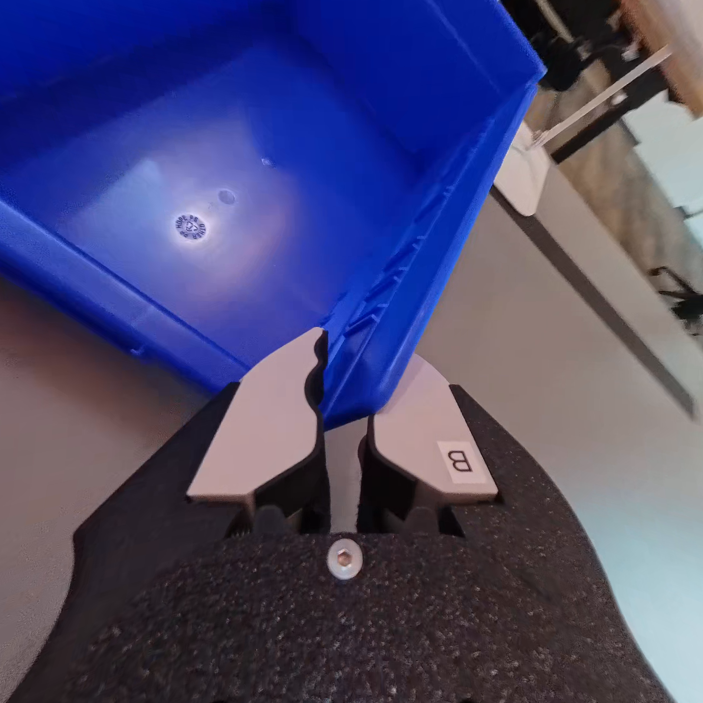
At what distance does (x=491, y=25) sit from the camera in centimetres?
19.5

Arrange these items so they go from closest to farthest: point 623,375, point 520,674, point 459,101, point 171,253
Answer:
point 520,674 → point 171,253 → point 459,101 → point 623,375

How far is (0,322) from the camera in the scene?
0.124 metres

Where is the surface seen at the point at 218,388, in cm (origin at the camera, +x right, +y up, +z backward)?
(-5.0, -1.4, -11.1)

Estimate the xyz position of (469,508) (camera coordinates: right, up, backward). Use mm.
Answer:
(24, -33, -62)

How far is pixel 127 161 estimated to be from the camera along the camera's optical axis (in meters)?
0.160

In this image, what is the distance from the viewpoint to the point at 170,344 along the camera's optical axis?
104mm

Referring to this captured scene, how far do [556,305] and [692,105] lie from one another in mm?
1386

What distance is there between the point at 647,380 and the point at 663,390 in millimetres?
46

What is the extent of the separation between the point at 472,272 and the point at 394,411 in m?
0.243

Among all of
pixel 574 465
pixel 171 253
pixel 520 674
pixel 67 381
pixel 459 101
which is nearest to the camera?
pixel 520 674

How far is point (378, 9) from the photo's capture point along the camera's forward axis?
213 mm

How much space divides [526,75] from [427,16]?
7.8 cm

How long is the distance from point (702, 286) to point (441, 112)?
472.8 centimetres

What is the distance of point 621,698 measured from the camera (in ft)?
0.124

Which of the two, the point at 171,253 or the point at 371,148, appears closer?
the point at 171,253

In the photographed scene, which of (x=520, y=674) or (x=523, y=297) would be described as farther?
(x=523, y=297)

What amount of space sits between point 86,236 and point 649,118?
4964mm

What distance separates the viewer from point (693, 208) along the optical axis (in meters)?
3.469

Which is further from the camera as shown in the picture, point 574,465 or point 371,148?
point 574,465

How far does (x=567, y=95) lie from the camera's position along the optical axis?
2.744 meters

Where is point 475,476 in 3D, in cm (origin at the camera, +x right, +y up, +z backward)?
(2.8, -2.9, -6.8)

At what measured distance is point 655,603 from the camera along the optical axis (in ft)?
0.953
